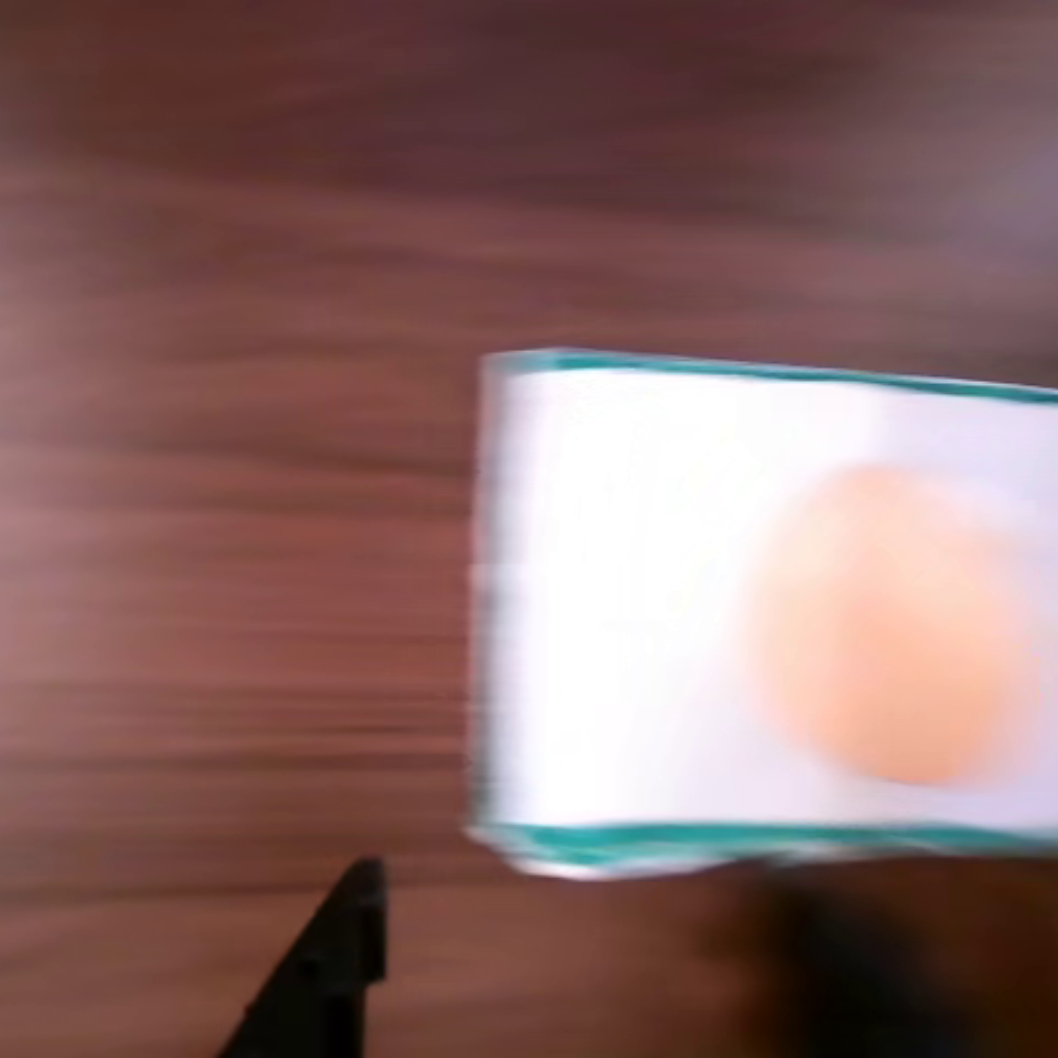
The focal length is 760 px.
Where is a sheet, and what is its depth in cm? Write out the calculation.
Pixel: (613, 618)
Endpoints: (799, 861), (834, 371)
Size in the image = sqrt((834 - 799)^2 + (861 - 371)^2) = 491 px
True size: about 13.8 cm
Distance = focal length * true size / size in the image = 760 * 13.8 / 491 = 21.4 cm
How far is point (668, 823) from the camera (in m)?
0.207
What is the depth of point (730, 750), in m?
0.210
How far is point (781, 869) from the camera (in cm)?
21.3
